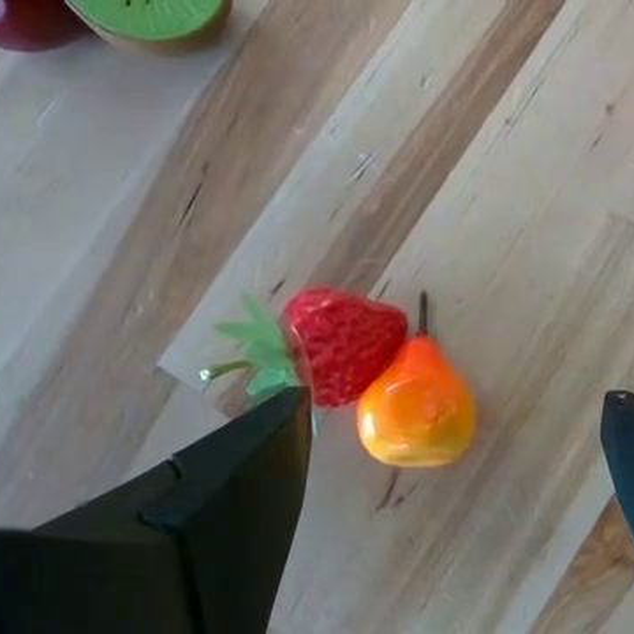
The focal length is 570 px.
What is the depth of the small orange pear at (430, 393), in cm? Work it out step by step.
Actual span: about 2.6 cm
Edges: (387, 368), (476, 421)
Span in pixels = sqrt((476 - 387)^2 + (421 - 368)^2) = 104 px
Distance from the camera = focal length * actual span / span in pixels = 570 * 2.6 / 104 = 14.2 cm
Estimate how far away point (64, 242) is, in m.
0.19
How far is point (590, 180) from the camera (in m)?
0.17
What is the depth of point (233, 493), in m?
0.07
